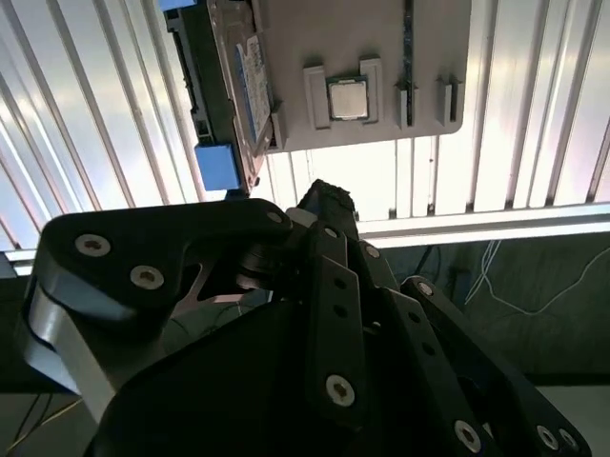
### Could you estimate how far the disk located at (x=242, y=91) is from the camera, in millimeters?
220 mm.

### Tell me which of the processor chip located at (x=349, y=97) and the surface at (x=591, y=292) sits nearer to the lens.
The processor chip located at (x=349, y=97).

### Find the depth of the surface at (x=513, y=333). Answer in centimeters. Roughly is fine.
162 cm.

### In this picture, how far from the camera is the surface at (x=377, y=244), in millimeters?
421 mm.

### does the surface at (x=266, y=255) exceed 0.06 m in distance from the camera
Yes.

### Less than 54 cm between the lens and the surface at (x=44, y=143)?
Yes.

